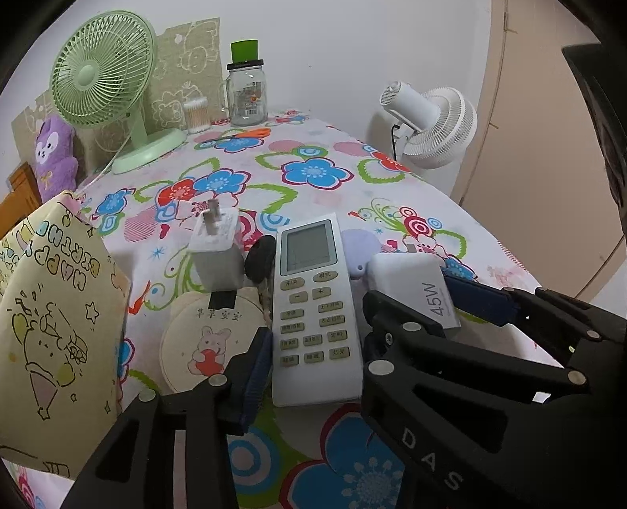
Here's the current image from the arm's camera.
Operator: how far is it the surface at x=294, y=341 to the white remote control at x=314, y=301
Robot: Approx. 0.022 metres.
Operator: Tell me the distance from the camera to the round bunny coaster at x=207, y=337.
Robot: Approx. 0.126 metres.
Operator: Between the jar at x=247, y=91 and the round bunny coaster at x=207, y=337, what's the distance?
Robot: Approx. 0.455 metres.
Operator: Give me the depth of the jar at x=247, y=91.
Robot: Approx. 0.386 metres.
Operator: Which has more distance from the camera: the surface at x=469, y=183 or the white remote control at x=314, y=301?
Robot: The surface at x=469, y=183.
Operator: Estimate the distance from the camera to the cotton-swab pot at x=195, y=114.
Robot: Approx. 0.417 metres.
